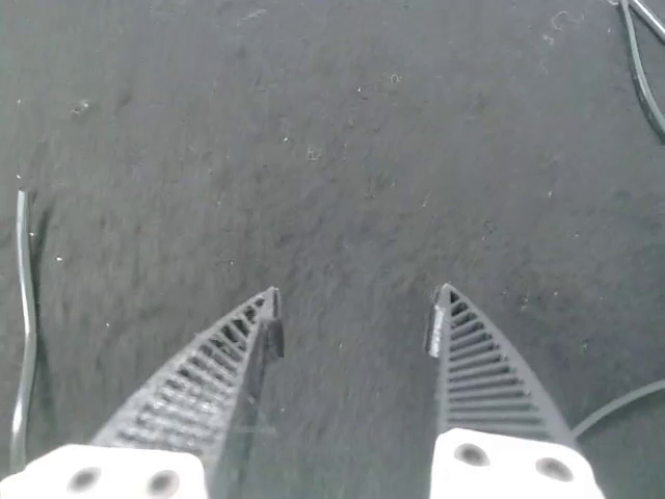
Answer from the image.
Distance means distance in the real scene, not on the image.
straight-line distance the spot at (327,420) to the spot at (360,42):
195 mm
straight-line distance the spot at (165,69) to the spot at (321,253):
153 mm
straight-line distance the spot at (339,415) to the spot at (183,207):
119 mm
